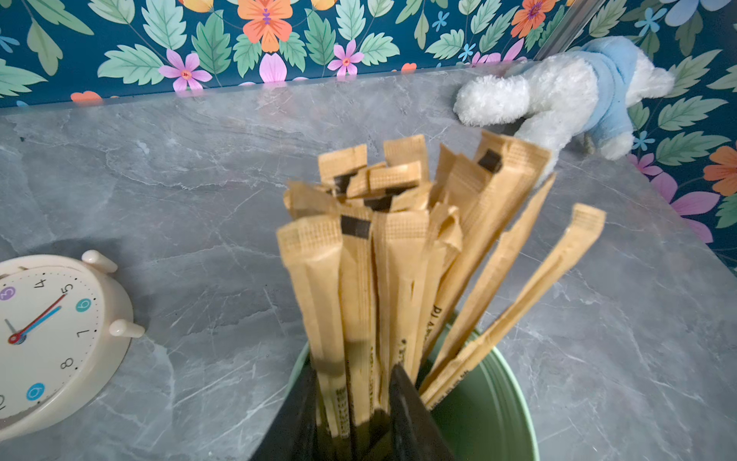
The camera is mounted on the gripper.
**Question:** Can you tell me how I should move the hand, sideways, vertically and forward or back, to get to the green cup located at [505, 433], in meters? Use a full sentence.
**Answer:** The three-part move needed to put the fingertips on the green cup located at [505, 433] is 0.063 m right, 0.032 m down and 0.002 m back.

